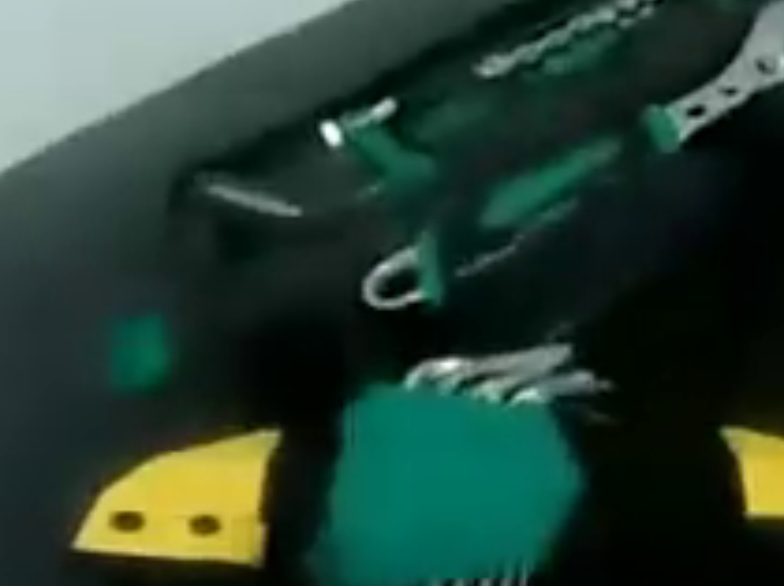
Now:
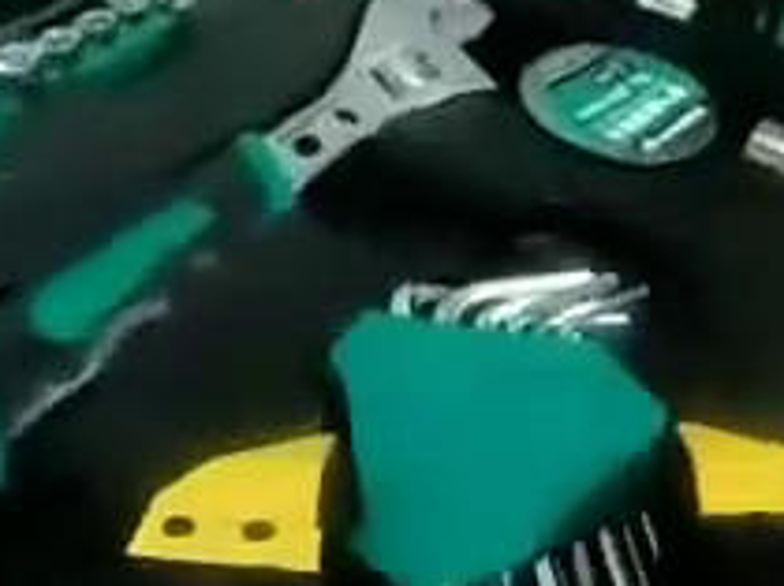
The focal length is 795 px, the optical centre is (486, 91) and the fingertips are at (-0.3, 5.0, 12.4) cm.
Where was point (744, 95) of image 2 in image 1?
out of view
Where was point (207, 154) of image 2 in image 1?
[621, 119]
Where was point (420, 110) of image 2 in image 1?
[782, 83]
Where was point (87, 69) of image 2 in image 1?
[548, 71]
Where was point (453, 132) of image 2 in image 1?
out of view
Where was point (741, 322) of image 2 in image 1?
out of view
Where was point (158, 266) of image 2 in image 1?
[572, 183]
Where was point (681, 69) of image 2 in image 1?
out of view
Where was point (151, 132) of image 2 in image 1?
[585, 108]
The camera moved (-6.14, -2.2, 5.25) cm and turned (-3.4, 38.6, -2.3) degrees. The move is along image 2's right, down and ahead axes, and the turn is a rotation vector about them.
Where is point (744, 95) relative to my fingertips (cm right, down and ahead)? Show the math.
Match in image 1: out of view, so can't triangulate
Depth ~ 22.3 cm
Right of the camera ~ 7.5 cm
Down from the camera ~ 0.1 cm
From the fingertips = (right, down, depth) - fingertips = (7.5, 0.1, 22.3) - (-0.3, 5.0, 12.4) = (7.8, -4.9, 9.9) cm
If I closed now, would that point be between the fingertips? no
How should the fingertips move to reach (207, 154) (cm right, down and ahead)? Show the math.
Match in image 1: (621, 119)
Lens distortion: too large to triangulate
Depth ~ 17.8 cm
Right of the camera ~ -6.6 cm
Down from the camera ~ 1.5 cm
From the fingertips = (right, down, depth) - fingertips = (-6.6, 1.5, 17.8) - (-0.3, 5.0, 12.4) = (-6.3, -3.5, 5.4) cm
If I closed now, would that point be between the fingertips? no
